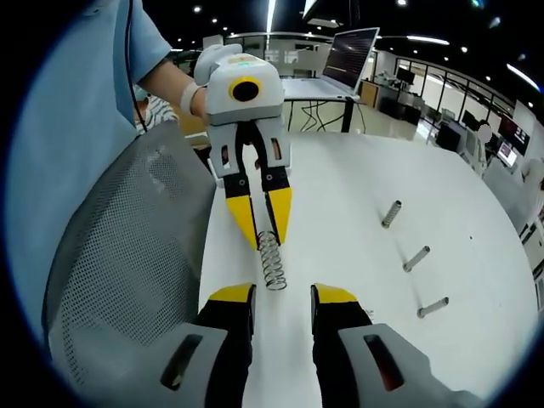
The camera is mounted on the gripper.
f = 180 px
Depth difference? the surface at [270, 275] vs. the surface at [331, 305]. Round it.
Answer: ~5cm
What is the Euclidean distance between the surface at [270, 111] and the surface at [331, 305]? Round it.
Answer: ~17cm
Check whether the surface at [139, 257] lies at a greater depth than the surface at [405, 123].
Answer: no
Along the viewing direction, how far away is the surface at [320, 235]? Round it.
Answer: ~27cm
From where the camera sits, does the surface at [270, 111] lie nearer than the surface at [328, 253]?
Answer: yes
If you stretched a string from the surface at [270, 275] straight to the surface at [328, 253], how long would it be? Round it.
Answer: ~14cm
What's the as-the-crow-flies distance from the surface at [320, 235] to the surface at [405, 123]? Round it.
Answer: ~487cm
